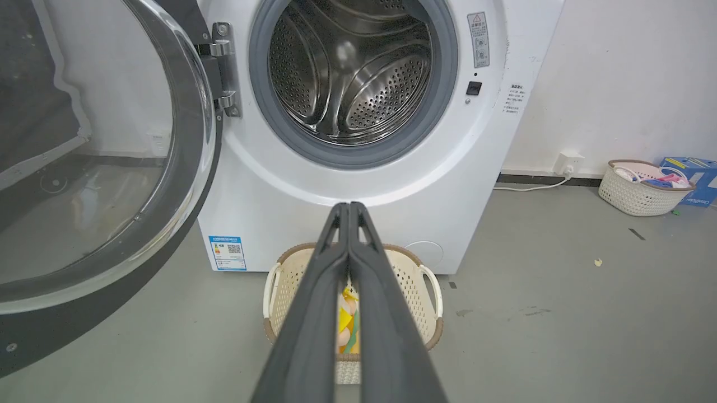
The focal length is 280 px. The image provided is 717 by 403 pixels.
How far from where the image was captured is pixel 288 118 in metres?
0.50

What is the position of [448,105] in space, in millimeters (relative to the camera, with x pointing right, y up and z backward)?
(166, 161, -485)

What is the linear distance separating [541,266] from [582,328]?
0.666ft

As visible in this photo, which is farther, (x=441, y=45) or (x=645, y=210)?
(x=645, y=210)

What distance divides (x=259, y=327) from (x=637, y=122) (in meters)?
1.58

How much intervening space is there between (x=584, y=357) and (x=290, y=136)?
0.78 m

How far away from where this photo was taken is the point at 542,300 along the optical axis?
2.282 feet

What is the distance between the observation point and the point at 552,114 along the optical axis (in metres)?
1.04

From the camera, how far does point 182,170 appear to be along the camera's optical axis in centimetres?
34.1

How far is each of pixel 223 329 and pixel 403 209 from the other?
455mm

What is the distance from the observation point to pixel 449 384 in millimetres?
501

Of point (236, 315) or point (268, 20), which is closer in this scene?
point (268, 20)

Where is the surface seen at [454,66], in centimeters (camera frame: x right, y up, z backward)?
(16.3, 21.2, -44.4)

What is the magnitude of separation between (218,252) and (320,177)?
0.30 meters

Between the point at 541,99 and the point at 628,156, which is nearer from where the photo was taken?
the point at 541,99

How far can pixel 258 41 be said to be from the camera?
0.41 metres

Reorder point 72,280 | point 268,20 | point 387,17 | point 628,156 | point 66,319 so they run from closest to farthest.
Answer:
point 72,280 < point 66,319 < point 268,20 < point 387,17 < point 628,156

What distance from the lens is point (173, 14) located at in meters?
0.31

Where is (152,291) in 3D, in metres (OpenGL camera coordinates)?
(-0.479, -0.226, -0.632)

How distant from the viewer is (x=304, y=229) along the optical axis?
1.946 feet

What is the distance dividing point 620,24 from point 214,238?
4.683 feet

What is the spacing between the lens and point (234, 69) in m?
0.43

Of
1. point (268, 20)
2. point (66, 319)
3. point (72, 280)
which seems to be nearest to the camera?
point (72, 280)
